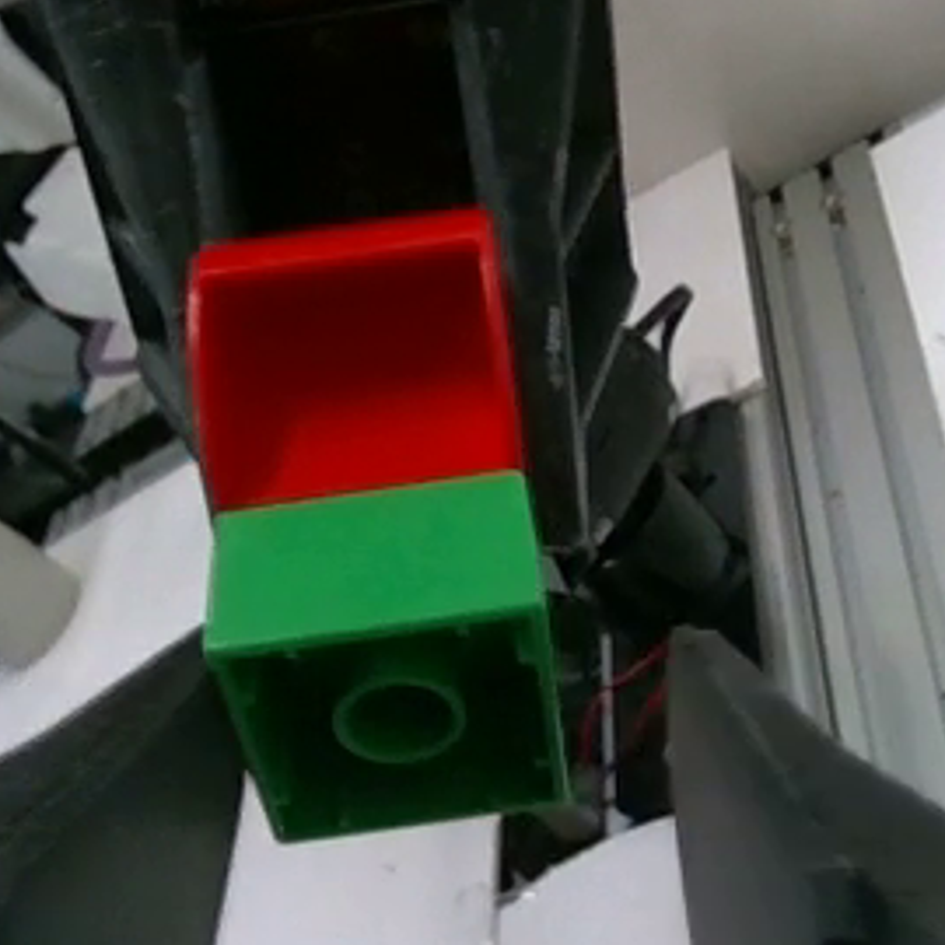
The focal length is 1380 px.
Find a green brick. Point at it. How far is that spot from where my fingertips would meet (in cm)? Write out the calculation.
Where the fingertips would meet: at (456, 657), depth ≈ 14.9 cm
Green brick: at (383, 614), depth ≈ 12.5 cm
Ahead = object depth − fingertip depth = 12.5 − 14.9 = -2.4 cm
Right of the fingertips ≈ -0.6 cm
Down from the fingertips ≈ -0.7 cm
Straight-line distance = √(ahead² + right² + down²) = √((-2.4)² + (-0.6)² + (-0.7)²) = 2.6 cm
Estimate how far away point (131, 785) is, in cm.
10.2
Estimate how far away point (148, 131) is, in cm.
18.0
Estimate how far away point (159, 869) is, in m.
0.110
